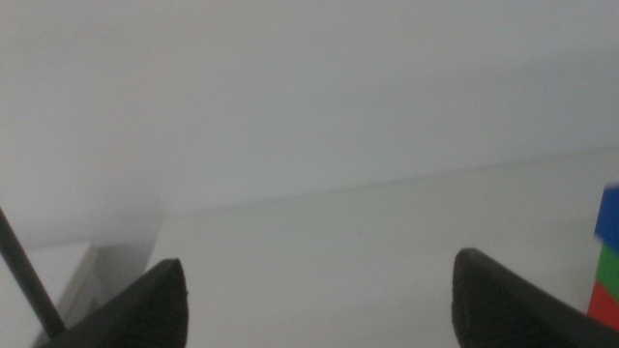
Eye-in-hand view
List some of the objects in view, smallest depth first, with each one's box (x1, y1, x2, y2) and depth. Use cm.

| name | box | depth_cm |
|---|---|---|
| blue block | [595, 187, 619, 252] | 36.6 |
| green block | [596, 244, 619, 301] | 38.0 |
| red block | [587, 281, 619, 331] | 39.4 |

